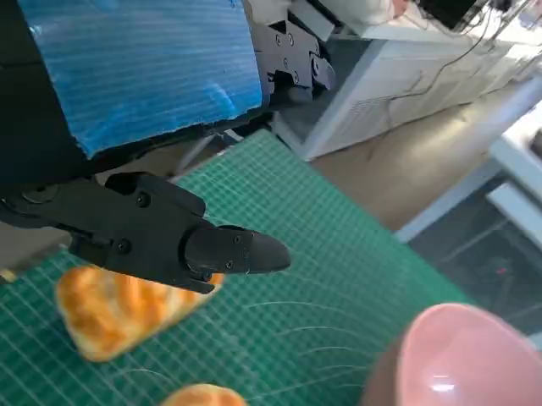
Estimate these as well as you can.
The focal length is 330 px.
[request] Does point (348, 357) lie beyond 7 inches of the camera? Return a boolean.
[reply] True
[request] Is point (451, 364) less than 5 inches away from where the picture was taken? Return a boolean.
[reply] False
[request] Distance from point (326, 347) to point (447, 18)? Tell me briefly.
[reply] Approximately 67.0 inches.
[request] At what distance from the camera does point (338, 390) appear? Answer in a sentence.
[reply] Point (338, 390) sits about 11.2 inches away.
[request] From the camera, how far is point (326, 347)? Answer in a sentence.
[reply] Point (326, 347) sits about 12.0 inches away.
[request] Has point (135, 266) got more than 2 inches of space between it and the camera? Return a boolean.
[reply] True
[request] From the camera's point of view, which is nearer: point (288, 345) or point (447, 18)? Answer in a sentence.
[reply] The nearer one is point (288, 345).
